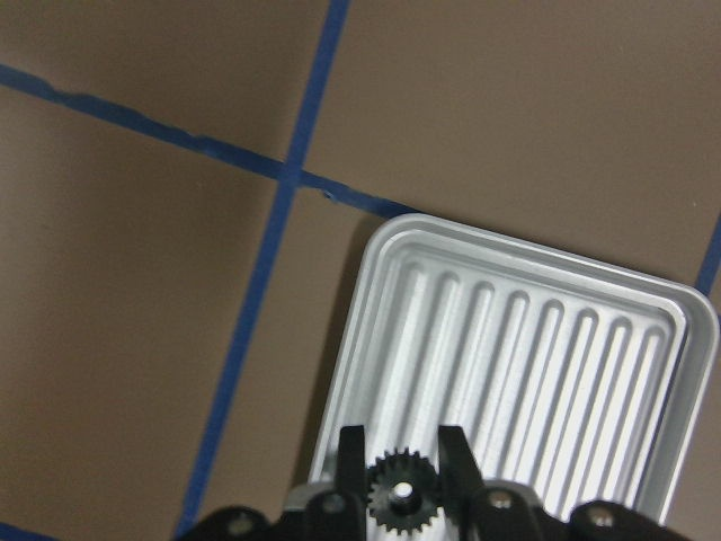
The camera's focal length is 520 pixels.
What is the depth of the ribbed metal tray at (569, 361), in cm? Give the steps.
Real size ≈ 20.0 cm
Edges: (343, 341), (691, 428)
Size in pixels = √((691 - 343)² + (428 - 341)²) = 359 px
Depth = focal length · real size / size in pixels = 520 · 20.0 / 359 = 29.0 cm
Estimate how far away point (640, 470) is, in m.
0.298
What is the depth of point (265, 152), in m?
0.279
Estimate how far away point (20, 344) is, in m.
0.283
